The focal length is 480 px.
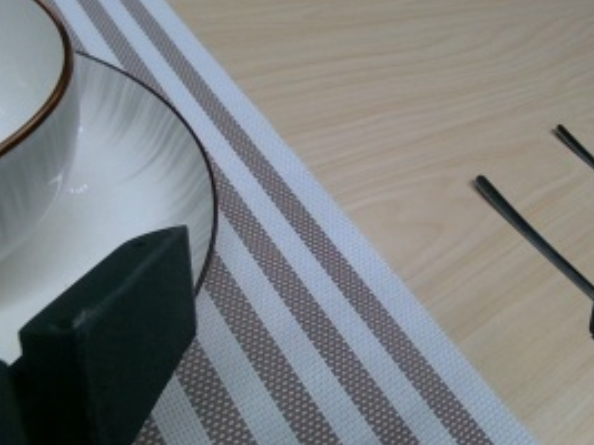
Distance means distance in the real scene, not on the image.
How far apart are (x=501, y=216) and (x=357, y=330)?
0.354ft

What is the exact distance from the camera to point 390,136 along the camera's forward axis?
264mm

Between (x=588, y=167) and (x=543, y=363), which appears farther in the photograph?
(x=588, y=167)

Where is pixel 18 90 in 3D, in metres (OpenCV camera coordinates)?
(-0.085, -0.041, 0.159)

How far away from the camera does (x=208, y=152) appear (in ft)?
0.764

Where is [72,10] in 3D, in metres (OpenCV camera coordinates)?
(-0.127, -0.121, 0.289)

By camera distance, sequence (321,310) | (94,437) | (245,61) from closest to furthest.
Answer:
(94,437) → (321,310) → (245,61)

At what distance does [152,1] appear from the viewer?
31.0 cm

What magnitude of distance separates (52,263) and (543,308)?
198 mm

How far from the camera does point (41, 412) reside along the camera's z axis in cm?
6.6

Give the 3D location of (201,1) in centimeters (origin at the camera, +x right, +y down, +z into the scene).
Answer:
(-6.1, -14.5, 32.2)

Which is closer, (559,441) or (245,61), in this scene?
(559,441)

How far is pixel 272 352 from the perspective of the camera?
0.173 meters

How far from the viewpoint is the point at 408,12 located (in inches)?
14.60

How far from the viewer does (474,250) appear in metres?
0.221

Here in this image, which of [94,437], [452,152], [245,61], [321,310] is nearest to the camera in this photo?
[94,437]

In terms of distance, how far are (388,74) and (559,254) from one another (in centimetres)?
15.4

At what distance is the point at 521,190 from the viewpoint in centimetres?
25.5

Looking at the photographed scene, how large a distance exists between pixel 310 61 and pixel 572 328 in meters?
0.209

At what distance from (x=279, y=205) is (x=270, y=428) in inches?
3.77

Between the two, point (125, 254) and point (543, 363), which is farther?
point (543, 363)

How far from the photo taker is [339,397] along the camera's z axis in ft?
0.544

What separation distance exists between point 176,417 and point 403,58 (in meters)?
0.264
